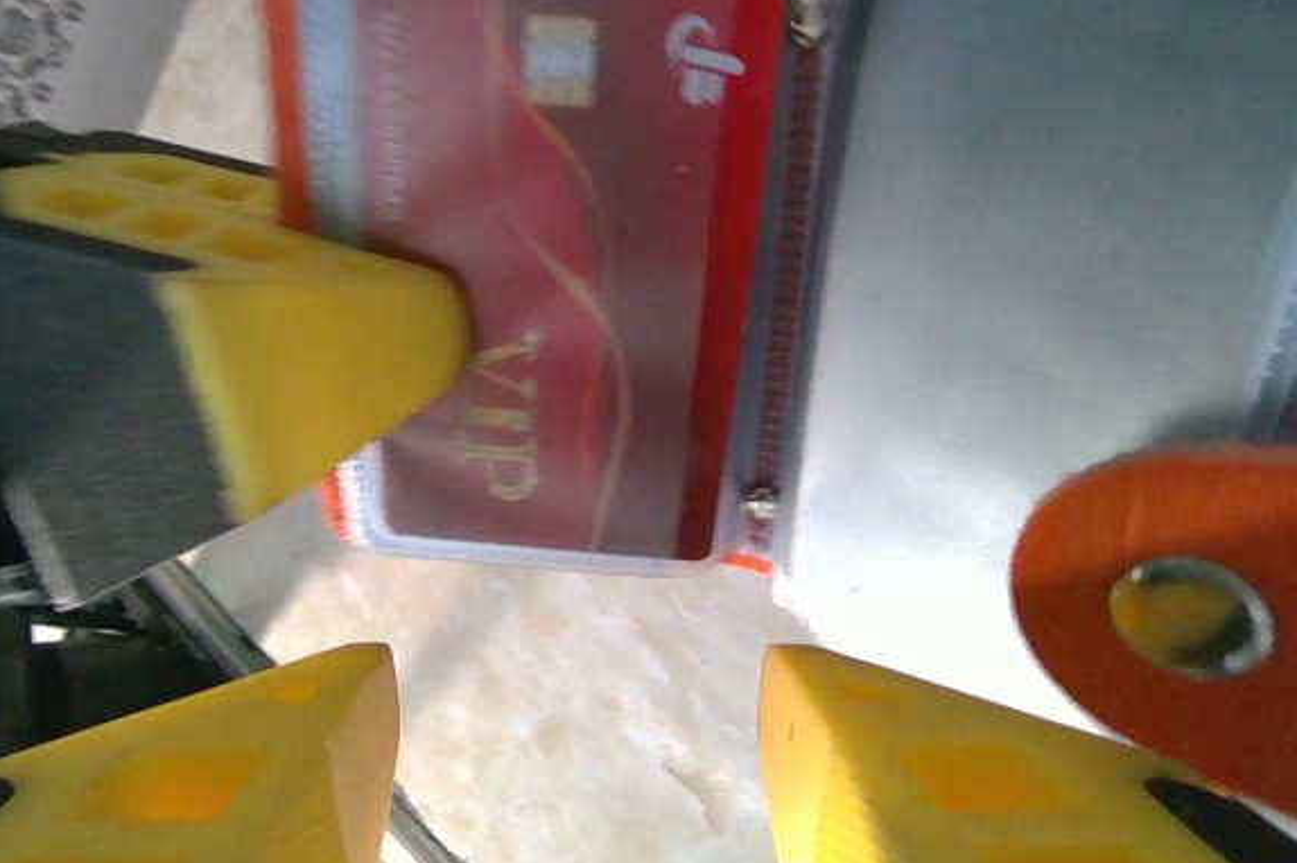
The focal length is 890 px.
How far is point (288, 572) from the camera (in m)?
0.43
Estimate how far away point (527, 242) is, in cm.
12.3
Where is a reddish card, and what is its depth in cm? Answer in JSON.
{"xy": [566, 129], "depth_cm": 11.6}
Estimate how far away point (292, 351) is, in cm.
11.3
